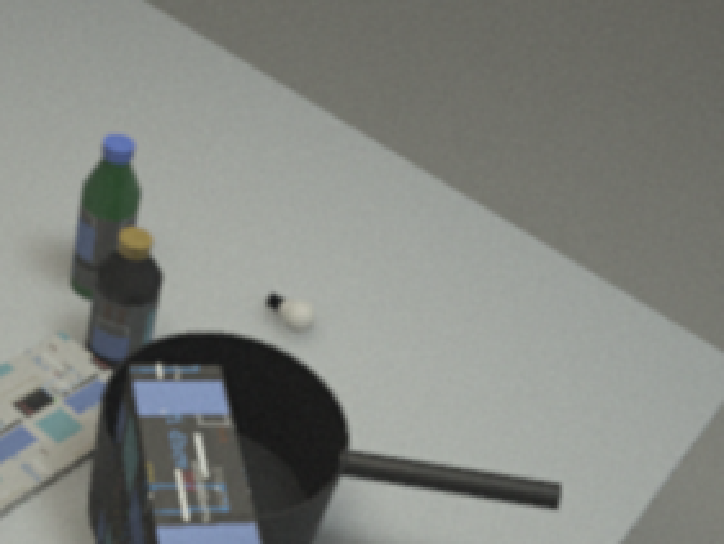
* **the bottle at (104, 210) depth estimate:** 41.5 inches
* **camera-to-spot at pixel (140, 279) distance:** 39.5 inches
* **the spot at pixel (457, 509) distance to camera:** 40.9 inches
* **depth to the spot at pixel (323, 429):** 37.8 inches
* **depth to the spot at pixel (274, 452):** 40.3 inches
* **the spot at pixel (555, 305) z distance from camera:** 52.2 inches
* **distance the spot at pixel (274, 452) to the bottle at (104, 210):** 10.8 inches
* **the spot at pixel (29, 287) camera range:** 43.8 inches
